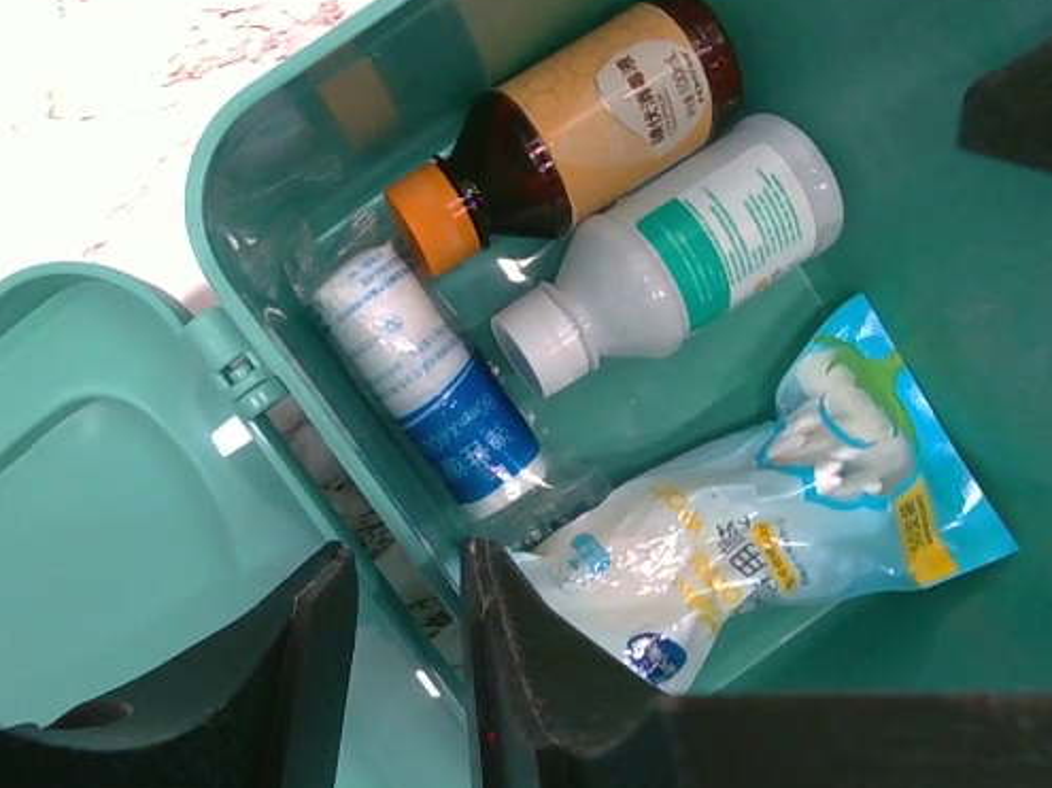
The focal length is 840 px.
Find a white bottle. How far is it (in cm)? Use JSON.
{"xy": [691, 243], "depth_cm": 22.4}
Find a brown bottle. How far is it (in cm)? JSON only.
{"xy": [632, 98], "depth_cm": 21.9}
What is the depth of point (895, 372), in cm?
25.1
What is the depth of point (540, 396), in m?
0.265
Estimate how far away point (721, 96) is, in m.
0.225
